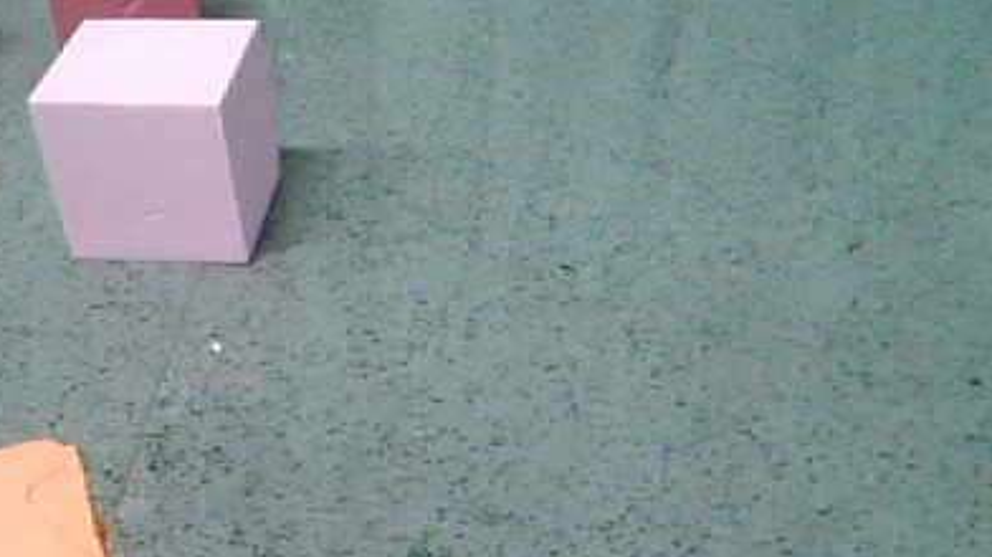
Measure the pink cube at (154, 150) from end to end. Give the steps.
True span ≈ 8.1 cm
Edges: (154, 21), (154, 259)
Span in the image = 259 − 21 = 238 px
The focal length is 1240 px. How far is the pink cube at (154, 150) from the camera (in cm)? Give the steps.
Distance = focal length × true span / span in the image = 1240 × 8.1 / 238 = 42.2 cm
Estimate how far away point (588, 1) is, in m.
0.565
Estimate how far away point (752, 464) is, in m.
0.340
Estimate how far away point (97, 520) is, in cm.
25.8
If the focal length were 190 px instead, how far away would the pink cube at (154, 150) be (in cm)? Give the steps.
Distance = focal length × true span / span in the image = 190 × 8.1 / 238 = 6.5 cm
